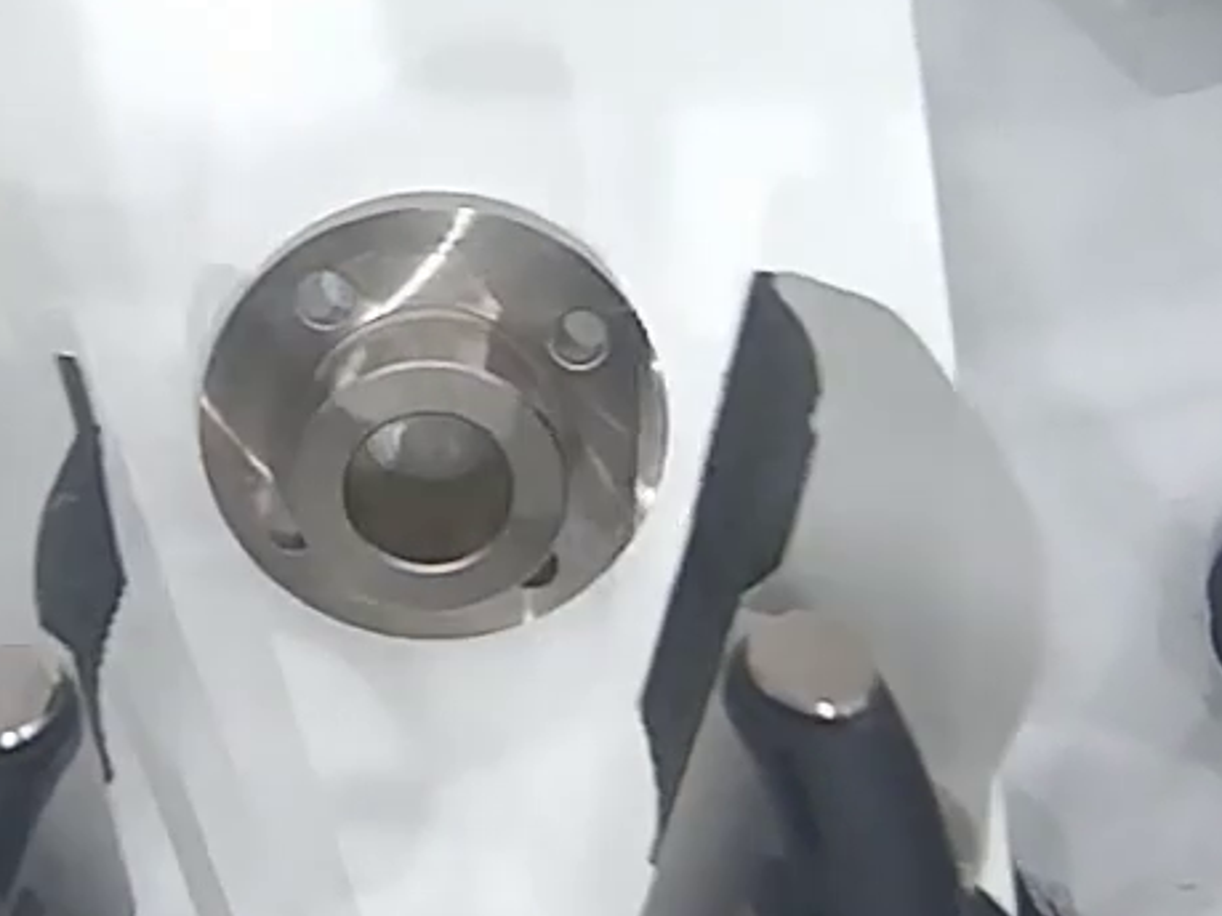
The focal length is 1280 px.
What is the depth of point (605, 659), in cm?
17.3
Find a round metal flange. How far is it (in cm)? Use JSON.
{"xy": [432, 400], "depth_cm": 14.0}
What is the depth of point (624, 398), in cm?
14.6
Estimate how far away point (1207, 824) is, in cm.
88.3
